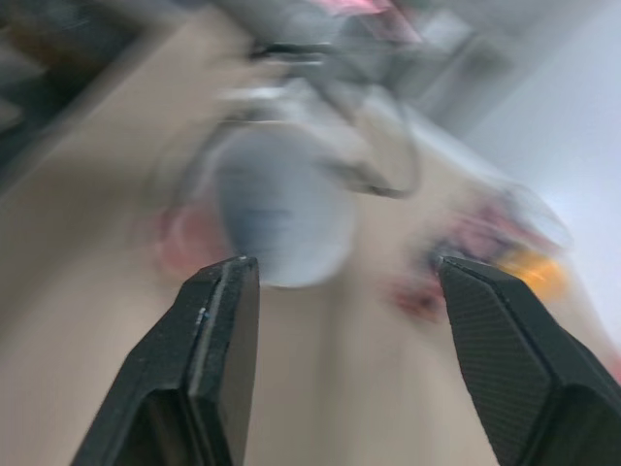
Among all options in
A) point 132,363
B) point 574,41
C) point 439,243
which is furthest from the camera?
point 574,41

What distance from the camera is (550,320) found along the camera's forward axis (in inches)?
2.65

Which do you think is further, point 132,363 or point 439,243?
point 439,243

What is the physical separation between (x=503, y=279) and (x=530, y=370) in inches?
0.85

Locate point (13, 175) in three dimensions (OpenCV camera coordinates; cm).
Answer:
(-20.5, -4.1, 25.7)

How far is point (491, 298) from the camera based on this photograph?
0.073m

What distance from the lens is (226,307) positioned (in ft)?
0.226

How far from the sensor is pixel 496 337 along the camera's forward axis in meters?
0.071

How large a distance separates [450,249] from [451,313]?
0.245 metres

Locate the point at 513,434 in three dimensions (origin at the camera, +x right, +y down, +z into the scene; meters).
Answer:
(0.036, 0.035, 0.066)

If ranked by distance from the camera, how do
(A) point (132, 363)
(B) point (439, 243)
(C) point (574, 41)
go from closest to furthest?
1. (A) point (132, 363)
2. (B) point (439, 243)
3. (C) point (574, 41)

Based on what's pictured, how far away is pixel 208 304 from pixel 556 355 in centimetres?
6.0

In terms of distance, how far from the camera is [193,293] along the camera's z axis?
7.2 centimetres

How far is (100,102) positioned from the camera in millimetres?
350

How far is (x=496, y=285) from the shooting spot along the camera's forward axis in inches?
2.98

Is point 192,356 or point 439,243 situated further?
point 439,243

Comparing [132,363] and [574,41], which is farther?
[574,41]

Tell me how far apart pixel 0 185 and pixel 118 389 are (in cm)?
26.6

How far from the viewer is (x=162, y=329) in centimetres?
6.4

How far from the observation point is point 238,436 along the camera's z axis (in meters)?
0.066

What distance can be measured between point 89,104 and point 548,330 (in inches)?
15.48

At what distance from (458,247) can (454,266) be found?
0.801 feet

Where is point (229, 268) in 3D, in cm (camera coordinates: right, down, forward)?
(-1.8, 0.7, 8.2)
